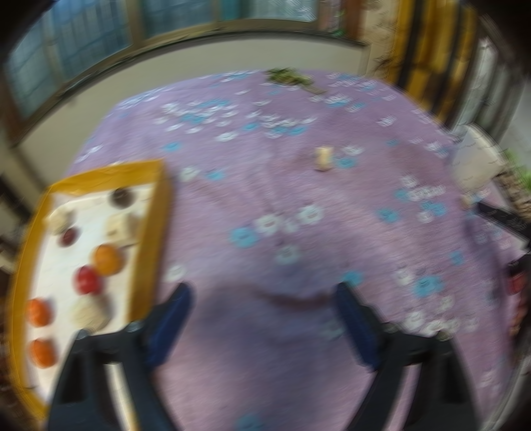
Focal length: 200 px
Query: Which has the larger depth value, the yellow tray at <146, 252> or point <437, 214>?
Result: Probably point <437, 214>.
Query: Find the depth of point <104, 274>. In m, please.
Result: That's 0.152 m.
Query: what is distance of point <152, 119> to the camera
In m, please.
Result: I'd say 0.314 m.
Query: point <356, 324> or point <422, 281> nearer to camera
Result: Point <356, 324> sits closer.
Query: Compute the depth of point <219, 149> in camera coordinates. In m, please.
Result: Roughly 0.255 m from the viewpoint.
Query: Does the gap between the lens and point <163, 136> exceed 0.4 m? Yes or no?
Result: no
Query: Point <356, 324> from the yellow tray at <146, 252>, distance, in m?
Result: It comes to 0.157 m.
